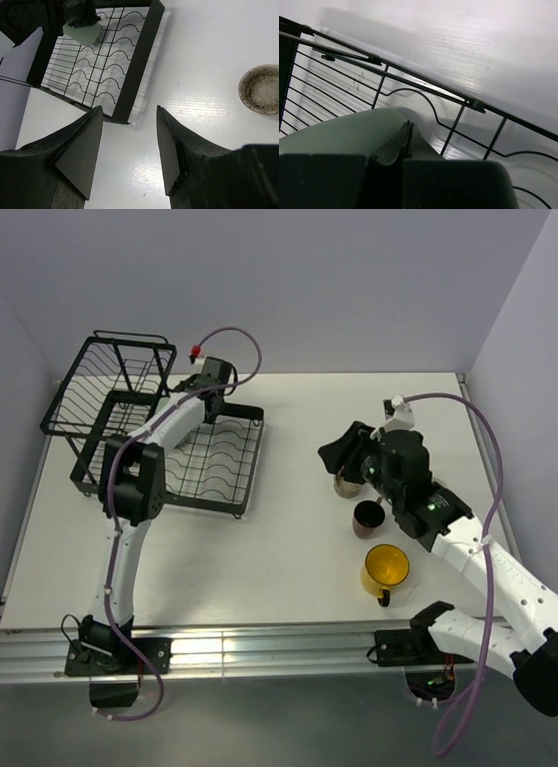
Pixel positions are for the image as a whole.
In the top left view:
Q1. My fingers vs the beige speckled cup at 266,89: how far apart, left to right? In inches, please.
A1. 8.1 right

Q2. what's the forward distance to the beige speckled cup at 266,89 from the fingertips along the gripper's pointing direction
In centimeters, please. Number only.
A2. 11.2

